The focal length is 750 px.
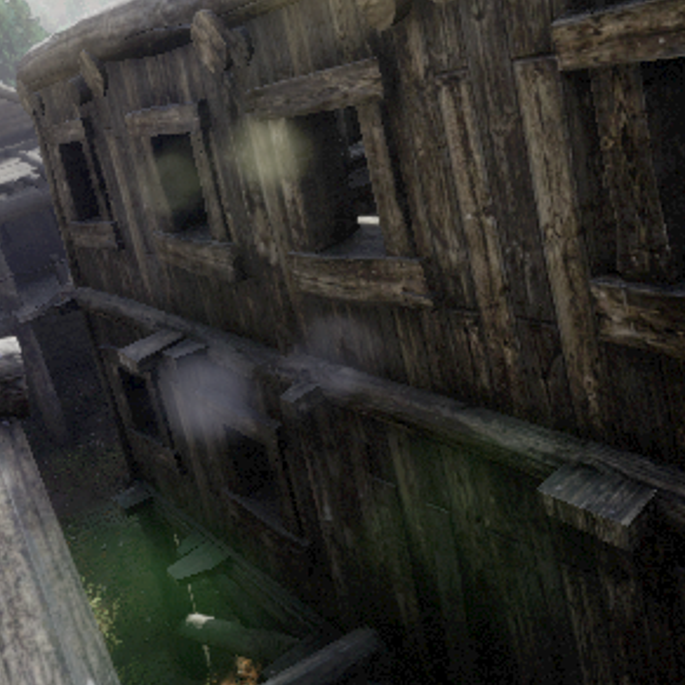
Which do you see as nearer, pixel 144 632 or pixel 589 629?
pixel 589 629

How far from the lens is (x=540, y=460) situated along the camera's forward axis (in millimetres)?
4082

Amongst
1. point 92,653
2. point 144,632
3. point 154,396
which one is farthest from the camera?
point 144,632

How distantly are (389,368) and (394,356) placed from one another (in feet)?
0.39

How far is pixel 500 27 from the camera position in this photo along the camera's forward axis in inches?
129

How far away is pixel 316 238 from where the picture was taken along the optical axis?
4.98 m

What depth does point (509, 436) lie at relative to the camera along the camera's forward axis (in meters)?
4.23

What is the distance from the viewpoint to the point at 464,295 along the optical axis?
164 inches

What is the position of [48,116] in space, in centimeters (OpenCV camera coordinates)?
(-339, -259, 805)

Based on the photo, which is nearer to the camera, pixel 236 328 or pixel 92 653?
pixel 92 653

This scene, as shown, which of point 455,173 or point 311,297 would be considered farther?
point 311,297

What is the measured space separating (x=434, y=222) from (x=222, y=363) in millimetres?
3001

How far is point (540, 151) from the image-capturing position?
342 centimetres

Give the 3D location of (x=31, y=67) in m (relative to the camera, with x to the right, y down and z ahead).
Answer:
(-3.43, -3.03, 7.63)

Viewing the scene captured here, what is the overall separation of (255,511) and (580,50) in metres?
5.50

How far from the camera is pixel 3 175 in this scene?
15.2 meters

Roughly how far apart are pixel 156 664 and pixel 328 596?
19.8 ft

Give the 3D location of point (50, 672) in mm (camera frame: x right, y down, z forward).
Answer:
(-1207, 1332, 3113)

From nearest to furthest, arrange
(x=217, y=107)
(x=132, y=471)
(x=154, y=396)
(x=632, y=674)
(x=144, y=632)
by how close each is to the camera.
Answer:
(x=632, y=674)
(x=217, y=107)
(x=154, y=396)
(x=132, y=471)
(x=144, y=632)

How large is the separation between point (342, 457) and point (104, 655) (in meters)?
2.78

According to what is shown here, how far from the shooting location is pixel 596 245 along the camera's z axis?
3.42 m

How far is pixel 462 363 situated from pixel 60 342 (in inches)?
617

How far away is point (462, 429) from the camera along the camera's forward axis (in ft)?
14.6
